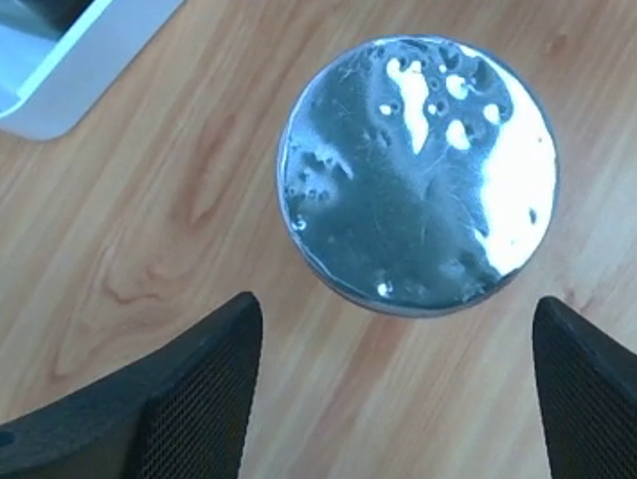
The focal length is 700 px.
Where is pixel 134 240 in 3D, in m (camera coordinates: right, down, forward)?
(-0.075, 0.000, 0.299)

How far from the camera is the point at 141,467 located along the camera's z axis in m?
0.09

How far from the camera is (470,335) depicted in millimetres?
279

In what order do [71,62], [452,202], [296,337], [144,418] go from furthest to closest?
[296,337]
[71,62]
[452,202]
[144,418]

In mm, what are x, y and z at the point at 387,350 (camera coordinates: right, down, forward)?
(28, 45, 283)

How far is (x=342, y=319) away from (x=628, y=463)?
0.20 metres

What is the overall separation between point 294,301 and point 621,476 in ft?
0.68

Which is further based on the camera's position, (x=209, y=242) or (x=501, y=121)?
(x=209, y=242)

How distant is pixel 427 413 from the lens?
28.0 cm

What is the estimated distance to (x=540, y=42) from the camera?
0.926ft

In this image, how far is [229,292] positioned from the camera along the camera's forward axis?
293mm

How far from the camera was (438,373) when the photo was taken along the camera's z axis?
280 millimetres

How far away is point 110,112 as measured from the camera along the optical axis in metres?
0.30

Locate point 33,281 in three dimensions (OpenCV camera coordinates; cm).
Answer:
(-11.6, 1.7, 30.3)

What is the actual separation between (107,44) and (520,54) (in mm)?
165

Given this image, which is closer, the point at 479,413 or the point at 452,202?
the point at 452,202

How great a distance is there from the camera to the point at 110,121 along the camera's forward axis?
0.30 metres

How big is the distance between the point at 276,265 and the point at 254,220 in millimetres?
21

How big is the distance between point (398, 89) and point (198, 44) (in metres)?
0.18

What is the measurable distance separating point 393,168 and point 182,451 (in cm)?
6.5

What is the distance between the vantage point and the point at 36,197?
1.002ft

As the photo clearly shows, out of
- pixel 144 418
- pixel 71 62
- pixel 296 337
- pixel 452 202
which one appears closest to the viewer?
pixel 144 418
